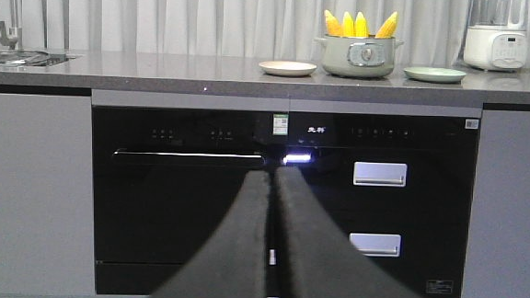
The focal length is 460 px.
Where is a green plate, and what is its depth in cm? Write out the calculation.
Position in the image: (435, 75)
Opposite edges: (405, 73), (463, 76)
Apparent size = √((463 − 405)² + (76 − 73)²) = 58 px
Actual size ≈ 17.9 cm
Distance from the camera = focal length × actual size ÷ apparent size = 460 × 17.9 ÷ 58 = 142.0 cm
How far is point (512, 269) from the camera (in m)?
1.49
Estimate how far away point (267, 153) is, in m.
1.40
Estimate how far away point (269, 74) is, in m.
1.51
